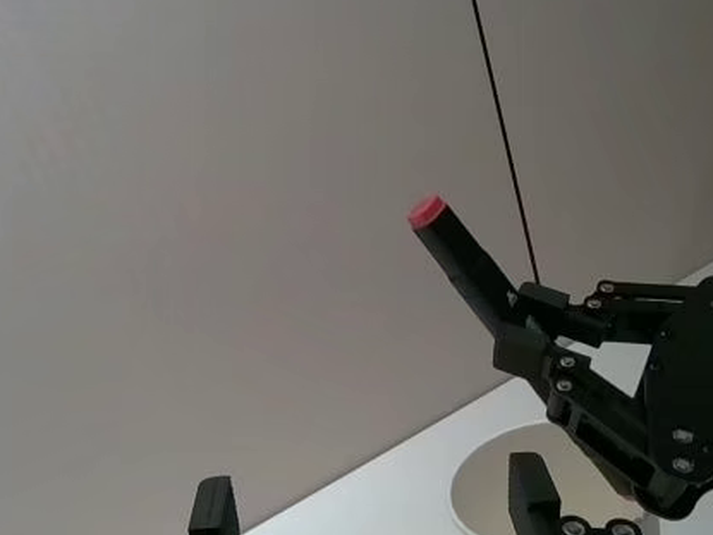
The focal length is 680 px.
(1) Estimate, in the real 3D scene, the distance from the surface at (643, 331) to the surface at (368, 298). Use a full sentence.
Solution: The direct distance between the surface at (643, 331) and the surface at (368, 298) works out to 28.5 cm.
(2) What distance is the surface at (643, 331) from the camera at? Answer in a sentence.
Solution: The distance between the camera and the surface at (643, 331) comes out to 25.0 cm.
(3) The surface at (368, 298) and the surface at (117, 248): which one is nearer to the camera? Use a full sentence.
Solution: Between the surface at (368, 298) and the surface at (117, 248), the one closer to the camera is the surface at (117, 248).
(4) If you stretched a string from the surface at (643, 186) straight to the surface at (676, 196), how long would it be? Use a full sentence.
Solution: From the surface at (643, 186) to the surface at (676, 196) it is 4.7 cm.
